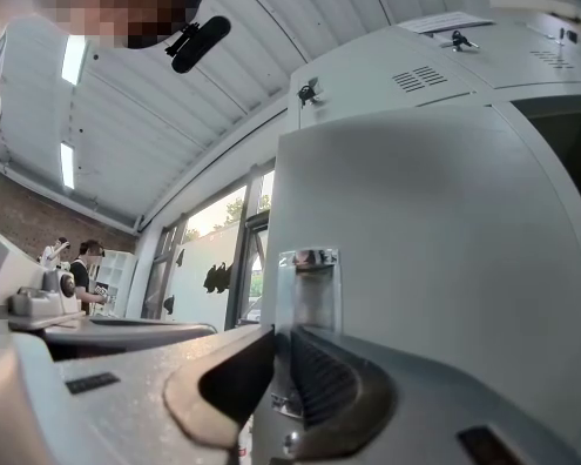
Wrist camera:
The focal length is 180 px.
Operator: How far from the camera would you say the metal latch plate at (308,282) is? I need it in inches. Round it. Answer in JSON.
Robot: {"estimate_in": 5}
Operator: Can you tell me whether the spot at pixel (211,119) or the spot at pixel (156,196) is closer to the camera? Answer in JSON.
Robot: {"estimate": "spot at pixel (211,119)"}
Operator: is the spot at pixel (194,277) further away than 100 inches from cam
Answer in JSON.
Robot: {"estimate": false}
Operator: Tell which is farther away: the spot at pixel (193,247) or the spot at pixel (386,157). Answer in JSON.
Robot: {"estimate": "spot at pixel (193,247)"}
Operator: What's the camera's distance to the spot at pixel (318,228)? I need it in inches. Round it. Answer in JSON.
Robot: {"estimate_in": 5}
